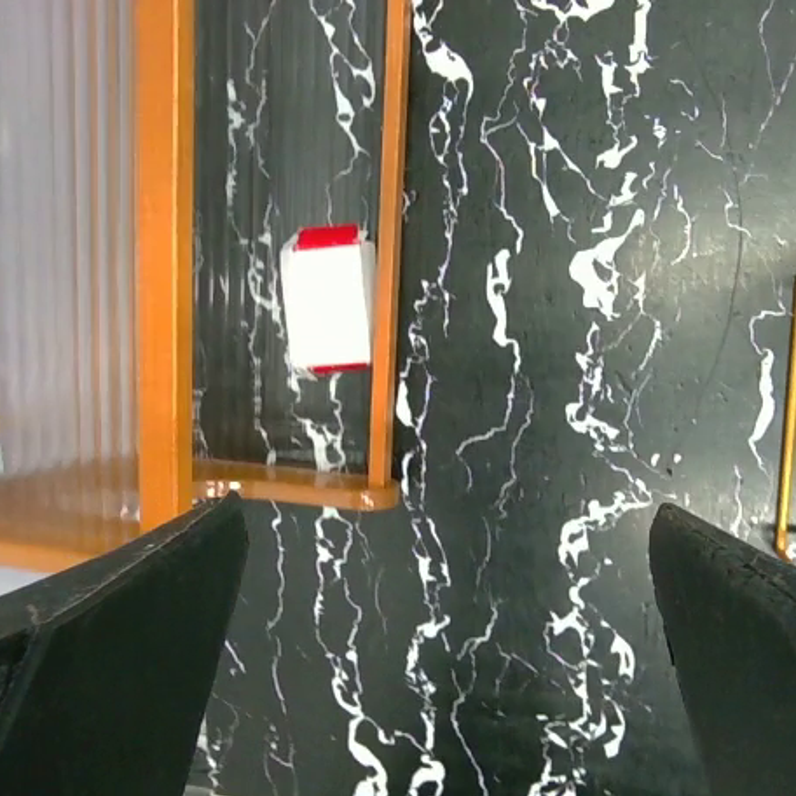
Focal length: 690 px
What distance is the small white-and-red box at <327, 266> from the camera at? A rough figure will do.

38 cm

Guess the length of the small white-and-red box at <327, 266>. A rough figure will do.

8 cm

